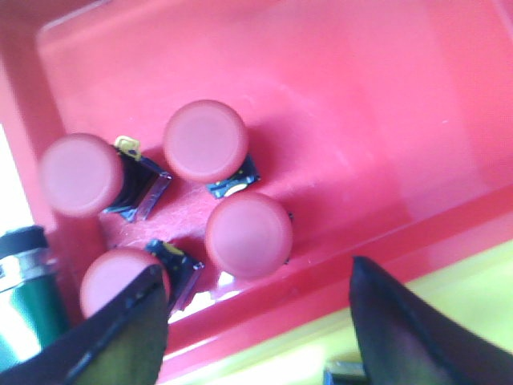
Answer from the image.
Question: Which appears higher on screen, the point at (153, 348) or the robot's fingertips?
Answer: The robot's fingertips

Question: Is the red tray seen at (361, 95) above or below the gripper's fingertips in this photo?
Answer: Above

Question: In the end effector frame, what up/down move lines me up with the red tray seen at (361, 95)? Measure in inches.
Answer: Up by 1.4 inches

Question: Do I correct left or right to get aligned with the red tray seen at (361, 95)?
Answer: Right

